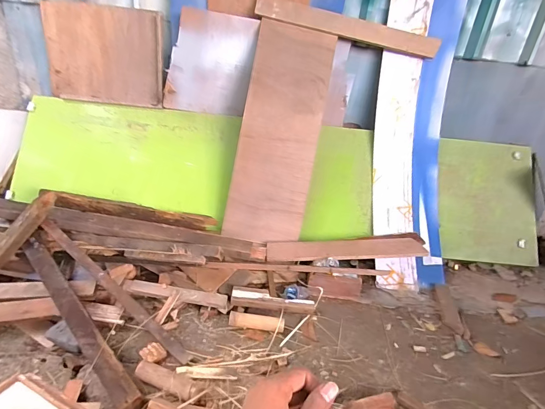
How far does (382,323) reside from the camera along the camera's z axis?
124.2cm

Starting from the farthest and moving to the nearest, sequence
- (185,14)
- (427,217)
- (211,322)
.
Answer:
(427,217)
(185,14)
(211,322)

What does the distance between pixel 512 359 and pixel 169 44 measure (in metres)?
1.811

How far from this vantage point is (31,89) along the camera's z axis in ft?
5.442

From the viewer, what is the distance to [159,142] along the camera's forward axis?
5.211 feet

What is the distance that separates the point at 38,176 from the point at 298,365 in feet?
4.505

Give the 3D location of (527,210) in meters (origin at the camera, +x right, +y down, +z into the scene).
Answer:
(1.176, 0.027, 1.561)

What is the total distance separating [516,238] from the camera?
1.548m

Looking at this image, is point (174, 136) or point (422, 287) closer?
point (422, 287)

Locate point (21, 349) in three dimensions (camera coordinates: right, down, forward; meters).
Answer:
(-0.762, 0.440, 1.027)

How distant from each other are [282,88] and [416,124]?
2.106ft

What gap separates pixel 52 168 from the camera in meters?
1.557

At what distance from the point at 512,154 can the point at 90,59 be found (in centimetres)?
199.6

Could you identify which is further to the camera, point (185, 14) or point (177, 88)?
point (177, 88)

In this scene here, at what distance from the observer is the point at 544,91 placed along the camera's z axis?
5.126ft

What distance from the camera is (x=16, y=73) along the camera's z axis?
1.632 metres

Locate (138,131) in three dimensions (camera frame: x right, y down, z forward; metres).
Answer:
(-0.627, -0.342, 1.587)

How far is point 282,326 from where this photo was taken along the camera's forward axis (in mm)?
1148

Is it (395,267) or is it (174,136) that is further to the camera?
(174,136)

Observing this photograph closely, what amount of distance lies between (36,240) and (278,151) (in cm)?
95.5

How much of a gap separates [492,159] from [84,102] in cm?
193.1

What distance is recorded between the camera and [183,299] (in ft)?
3.944

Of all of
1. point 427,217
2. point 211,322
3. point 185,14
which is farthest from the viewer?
point 427,217
